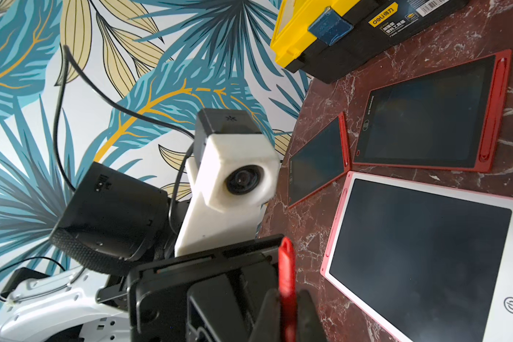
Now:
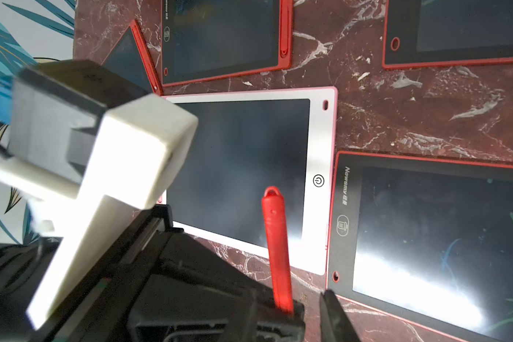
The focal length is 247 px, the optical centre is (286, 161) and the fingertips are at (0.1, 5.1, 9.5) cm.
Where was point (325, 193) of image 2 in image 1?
out of view
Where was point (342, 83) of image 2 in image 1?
out of view
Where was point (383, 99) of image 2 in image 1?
out of view
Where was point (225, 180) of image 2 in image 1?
[389, 261]
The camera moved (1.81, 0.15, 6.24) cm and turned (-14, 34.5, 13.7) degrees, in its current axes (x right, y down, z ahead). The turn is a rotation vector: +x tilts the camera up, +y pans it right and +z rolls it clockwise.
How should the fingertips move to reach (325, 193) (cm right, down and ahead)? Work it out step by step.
Same point in image 1: out of view, so can't triangulate
Estimated depth ~ 26.4 cm
Right of the camera ~ 4.1 cm
Down from the camera ~ 3.1 cm
From the fingertips = (right, down, depth) - fingertips = (4.1, 3.1, 26.4) - (0.1, 5.1, 9.5) = (4.0, -2.0, 16.9) cm
Between the fingers? no
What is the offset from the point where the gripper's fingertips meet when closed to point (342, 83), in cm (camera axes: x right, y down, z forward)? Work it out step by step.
Same point in image 1: out of view, so can't triangulate
Estimated depth ~ 25.7 cm
Right of the camera ~ 5.9 cm
Down from the camera ~ -7.6 cm
From the fingertips = (right, down, depth) - fingertips = (5.9, -7.6, 25.7) - (0.1, 5.1, 9.5) = (5.8, -12.7, 16.2) cm
Between the fingers? no
